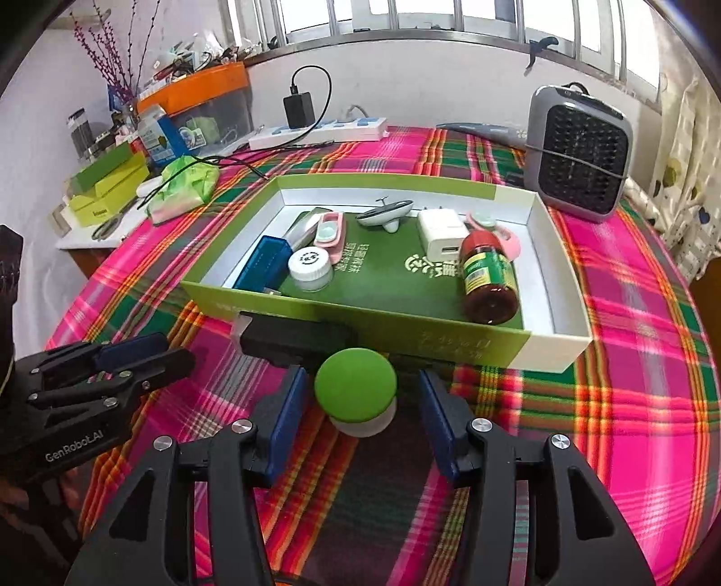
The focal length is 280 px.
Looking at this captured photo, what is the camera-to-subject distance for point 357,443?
11.9 centimetres

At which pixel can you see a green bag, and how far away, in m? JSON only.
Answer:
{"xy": [185, 189], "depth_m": 0.283}

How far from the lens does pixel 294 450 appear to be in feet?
0.388

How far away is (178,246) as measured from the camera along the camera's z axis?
9.99 inches

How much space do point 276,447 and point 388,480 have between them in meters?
0.063

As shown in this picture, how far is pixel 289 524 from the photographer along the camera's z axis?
94 millimetres

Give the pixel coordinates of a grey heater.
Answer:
[579,153]

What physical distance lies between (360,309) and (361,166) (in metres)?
0.248

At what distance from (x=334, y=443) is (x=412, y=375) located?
0.173ft

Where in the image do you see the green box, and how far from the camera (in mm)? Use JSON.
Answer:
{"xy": [451, 345], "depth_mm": 127}

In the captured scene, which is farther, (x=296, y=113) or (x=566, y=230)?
(x=296, y=113)

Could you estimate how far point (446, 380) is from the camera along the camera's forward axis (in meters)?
0.134

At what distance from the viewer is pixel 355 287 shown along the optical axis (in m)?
0.181

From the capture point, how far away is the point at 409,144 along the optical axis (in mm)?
369

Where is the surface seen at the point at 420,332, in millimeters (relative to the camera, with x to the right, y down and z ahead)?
(29, 14, 125)

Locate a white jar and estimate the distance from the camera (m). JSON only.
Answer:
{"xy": [311, 268], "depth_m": 0.169}

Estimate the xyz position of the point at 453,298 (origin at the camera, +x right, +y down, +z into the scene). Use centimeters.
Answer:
(5.9, -0.3, 16.6)

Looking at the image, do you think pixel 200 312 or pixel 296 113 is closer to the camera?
pixel 200 312

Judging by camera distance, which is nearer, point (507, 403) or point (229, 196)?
point (507, 403)

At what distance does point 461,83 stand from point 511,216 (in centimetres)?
46.3

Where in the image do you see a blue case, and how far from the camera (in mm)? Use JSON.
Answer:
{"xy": [264, 264], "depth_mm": 174}

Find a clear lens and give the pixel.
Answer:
(239,329)

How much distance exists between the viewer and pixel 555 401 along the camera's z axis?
114 mm
